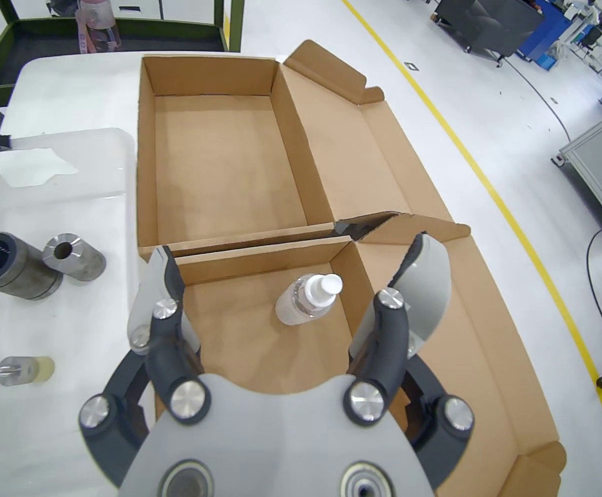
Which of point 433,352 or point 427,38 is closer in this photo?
point 433,352

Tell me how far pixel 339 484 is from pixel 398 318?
0.164 feet

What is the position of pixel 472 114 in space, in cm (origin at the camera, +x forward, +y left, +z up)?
(192.3, -143.0, 111.9)

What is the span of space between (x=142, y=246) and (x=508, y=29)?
404.9 centimetres

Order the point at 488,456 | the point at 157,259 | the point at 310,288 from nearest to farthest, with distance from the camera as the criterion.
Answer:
the point at 157,259 < the point at 310,288 < the point at 488,456

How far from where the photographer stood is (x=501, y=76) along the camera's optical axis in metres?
2.573

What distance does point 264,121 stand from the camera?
0.404 m

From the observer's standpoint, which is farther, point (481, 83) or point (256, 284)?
point (481, 83)

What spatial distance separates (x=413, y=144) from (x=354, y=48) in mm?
1059

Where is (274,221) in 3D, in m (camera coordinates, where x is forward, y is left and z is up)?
(0.337, 0.040, 0.038)

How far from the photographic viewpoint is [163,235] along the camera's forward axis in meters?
0.292

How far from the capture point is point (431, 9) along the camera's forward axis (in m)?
2.929

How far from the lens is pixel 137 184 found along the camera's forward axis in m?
0.227

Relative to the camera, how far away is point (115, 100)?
0.354m

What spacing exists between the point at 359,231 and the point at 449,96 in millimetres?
2386

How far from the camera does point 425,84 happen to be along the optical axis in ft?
6.205

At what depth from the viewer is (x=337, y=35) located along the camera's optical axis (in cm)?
184.1

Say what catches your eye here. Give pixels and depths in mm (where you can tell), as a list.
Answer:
- dark metal bushing (12,272)
- small pin (21,370)
- white cap (325,288): 174 mm
- smaller grey sleeve (74,259): 216 mm
